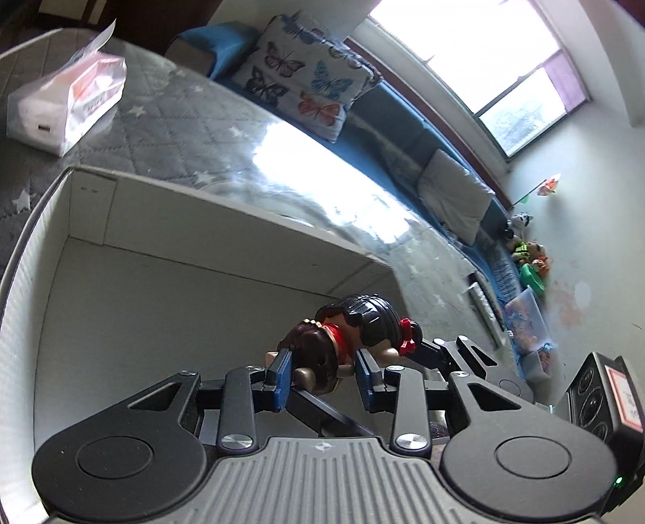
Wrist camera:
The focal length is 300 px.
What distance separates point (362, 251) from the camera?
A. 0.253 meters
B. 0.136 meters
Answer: A
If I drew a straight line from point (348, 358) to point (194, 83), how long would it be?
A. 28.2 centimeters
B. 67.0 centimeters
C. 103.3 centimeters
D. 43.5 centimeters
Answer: D
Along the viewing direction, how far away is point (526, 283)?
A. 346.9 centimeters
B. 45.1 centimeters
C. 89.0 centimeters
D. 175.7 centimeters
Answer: D
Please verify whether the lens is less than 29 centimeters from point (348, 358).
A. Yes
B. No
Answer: A
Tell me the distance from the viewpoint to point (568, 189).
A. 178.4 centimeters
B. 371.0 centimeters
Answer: A
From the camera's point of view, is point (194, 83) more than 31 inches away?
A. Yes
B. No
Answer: B
